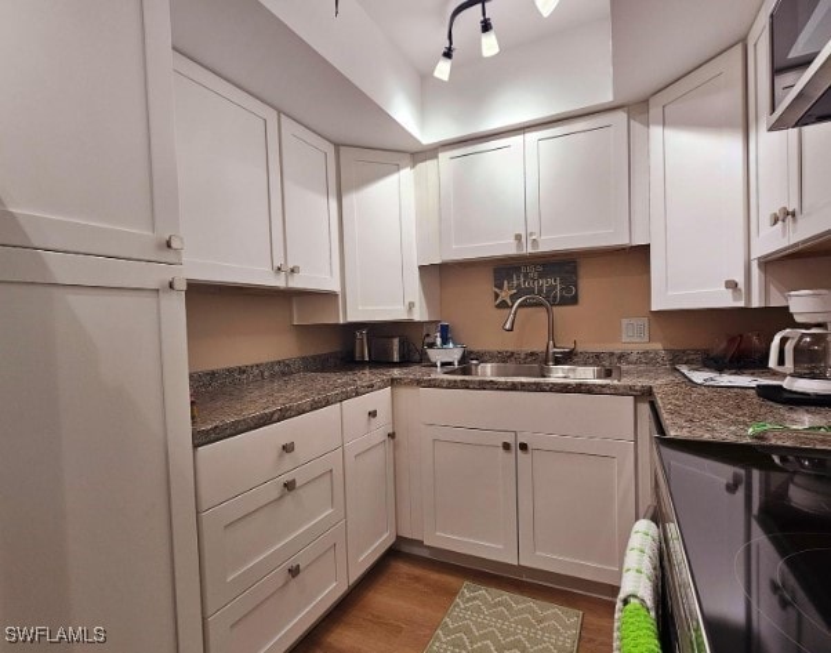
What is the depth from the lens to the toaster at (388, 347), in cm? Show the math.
Edge pixels: (369, 349), (406, 349)
Actual size across the line of sight ~ 21.6 cm
Size in the image = 406 - 369 = 37 px
Focal length ~ 420 px
Distance from the camera = focal length * actual size / size in the image = 420 * 21.6 / 37 = 245.2 cm
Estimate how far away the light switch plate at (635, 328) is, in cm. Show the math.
Edge pixels: (621, 330), (649, 330)
Actual size across the line of sight ~ 14.3 cm
Size in the image = 649 - 621 = 28 px
Distance from the camera = focal length * actual size / size in the image = 420 * 14.3 / 28 = 214.5 cm
